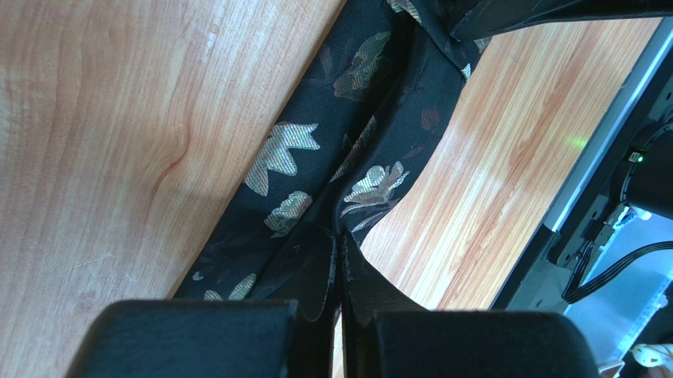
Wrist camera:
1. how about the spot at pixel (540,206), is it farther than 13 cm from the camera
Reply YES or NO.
YES
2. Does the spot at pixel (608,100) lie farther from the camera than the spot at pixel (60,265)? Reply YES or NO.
YES
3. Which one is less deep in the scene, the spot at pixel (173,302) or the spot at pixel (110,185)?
The spot at pixel (173,302)
